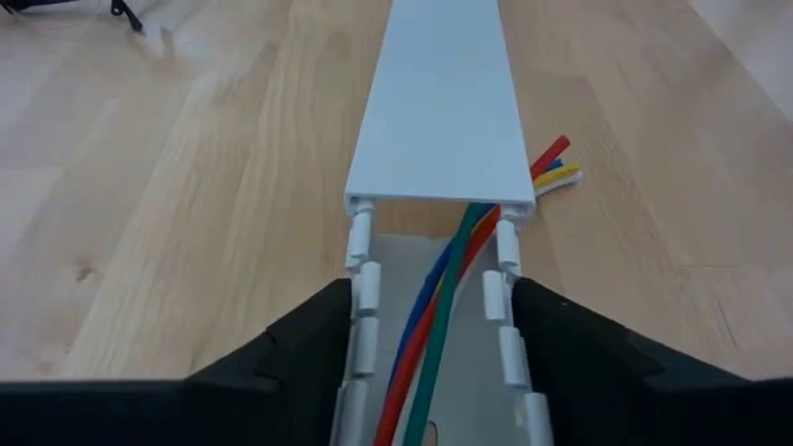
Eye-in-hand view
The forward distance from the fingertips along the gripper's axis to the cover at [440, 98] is 1.7 in.
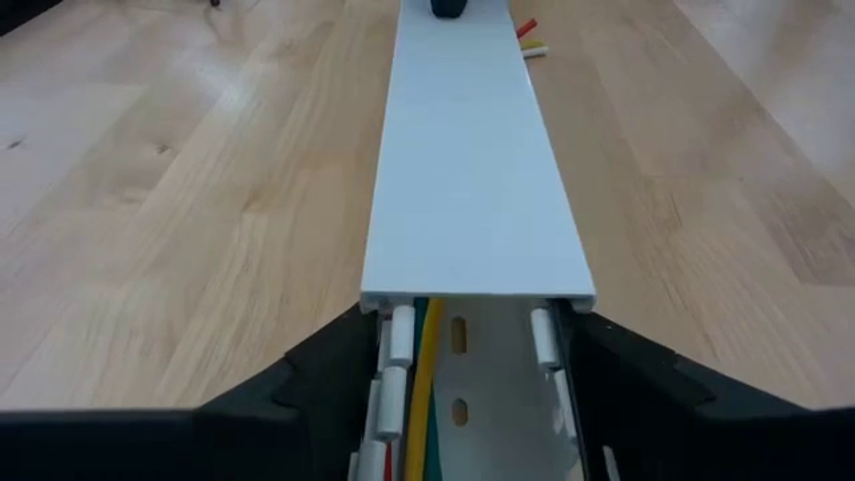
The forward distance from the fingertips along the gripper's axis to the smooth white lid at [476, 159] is 1.1 in.
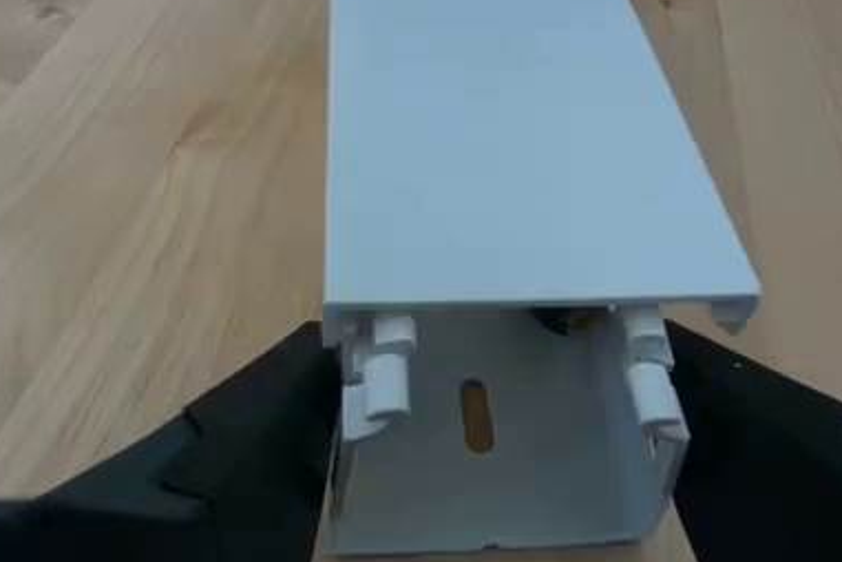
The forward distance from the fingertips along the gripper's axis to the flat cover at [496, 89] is 0.2 in.
